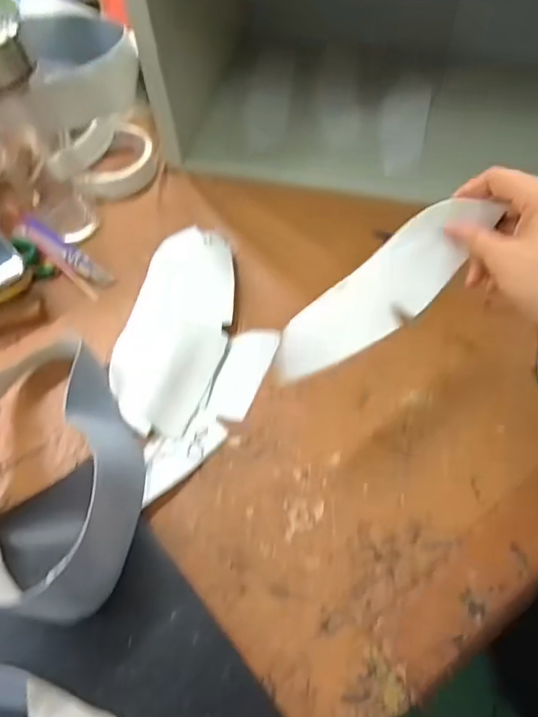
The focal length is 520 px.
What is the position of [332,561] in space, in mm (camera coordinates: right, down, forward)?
(50, 160, 392)

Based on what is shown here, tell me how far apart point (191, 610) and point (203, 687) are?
0.050 metres

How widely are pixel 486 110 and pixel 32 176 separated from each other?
27.12 inches

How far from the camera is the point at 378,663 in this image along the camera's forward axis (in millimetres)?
348

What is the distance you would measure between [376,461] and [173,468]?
173mm

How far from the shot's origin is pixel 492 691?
87.6 cm

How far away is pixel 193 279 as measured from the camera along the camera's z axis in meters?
0.529

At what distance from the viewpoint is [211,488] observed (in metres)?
0.432

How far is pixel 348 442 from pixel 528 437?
15.6 cm

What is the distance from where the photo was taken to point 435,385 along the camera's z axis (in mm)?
472

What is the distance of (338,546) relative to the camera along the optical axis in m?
0.398

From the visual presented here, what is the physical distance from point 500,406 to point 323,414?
15.9 centimetres

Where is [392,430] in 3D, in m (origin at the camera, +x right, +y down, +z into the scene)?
(0.109, 0.065, 0.450)

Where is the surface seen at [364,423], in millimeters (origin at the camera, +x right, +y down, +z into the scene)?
(86, 60, 455)

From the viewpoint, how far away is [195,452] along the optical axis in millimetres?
446

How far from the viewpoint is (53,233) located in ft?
1.949

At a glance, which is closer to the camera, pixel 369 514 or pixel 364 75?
pixel 369 514

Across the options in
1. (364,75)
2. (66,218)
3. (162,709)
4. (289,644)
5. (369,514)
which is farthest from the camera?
(364,75)

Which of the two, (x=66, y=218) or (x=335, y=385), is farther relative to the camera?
(x=66, y=218)

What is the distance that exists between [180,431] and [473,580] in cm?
26.7

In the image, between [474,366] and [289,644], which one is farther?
[474,366]

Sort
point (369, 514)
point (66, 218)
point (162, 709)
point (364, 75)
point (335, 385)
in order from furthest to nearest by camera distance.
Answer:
point (364, 75), point (66, 218), point (335, 385), point (369, 514), point (162, 709)

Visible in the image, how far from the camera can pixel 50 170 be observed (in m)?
0.594
